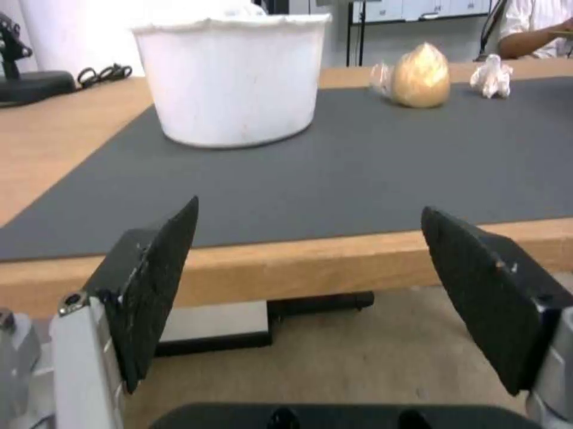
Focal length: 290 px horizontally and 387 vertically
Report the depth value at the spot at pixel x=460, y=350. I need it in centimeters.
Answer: 110.5 centimeters
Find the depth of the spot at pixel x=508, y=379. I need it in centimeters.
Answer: 7.8 centimeters
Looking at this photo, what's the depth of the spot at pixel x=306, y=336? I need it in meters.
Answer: 1.184 meters
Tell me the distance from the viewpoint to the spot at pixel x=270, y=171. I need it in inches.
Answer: 10.0 inches
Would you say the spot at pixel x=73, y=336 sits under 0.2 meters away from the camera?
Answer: Yes
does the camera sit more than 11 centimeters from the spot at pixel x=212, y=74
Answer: Yes
